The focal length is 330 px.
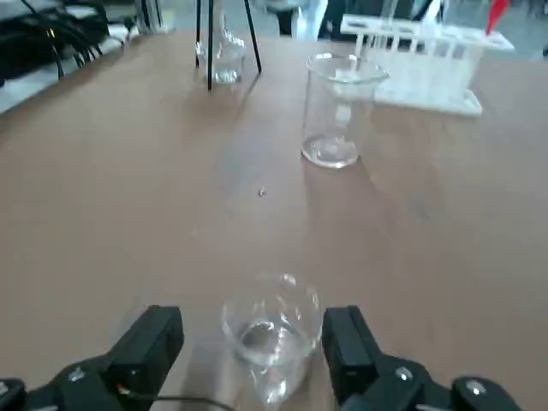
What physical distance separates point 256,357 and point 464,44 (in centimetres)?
45.5

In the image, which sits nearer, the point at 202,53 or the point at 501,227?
the point at 501,227

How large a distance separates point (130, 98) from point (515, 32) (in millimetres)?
4682

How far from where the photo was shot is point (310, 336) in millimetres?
220

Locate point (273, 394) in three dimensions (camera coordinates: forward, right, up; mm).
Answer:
(191, -2, -108)

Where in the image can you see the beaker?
(271,331)

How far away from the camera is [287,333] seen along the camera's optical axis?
220 mm

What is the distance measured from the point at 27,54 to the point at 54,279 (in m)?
0.502

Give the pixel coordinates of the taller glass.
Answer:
(336, 110)

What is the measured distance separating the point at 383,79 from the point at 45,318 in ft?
1.105

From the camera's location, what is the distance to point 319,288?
9.78 inches

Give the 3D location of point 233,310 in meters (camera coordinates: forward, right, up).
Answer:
(0.231, -0.030, -0.071)

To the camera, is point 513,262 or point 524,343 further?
point 513,262

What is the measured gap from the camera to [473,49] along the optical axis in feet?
1.413

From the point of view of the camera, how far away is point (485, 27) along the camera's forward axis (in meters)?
0.462

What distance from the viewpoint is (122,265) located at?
0.255 m

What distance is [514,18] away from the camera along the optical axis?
4.204 meters

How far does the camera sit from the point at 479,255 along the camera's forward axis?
0.279 metres

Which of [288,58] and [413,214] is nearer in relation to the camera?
[413,214]
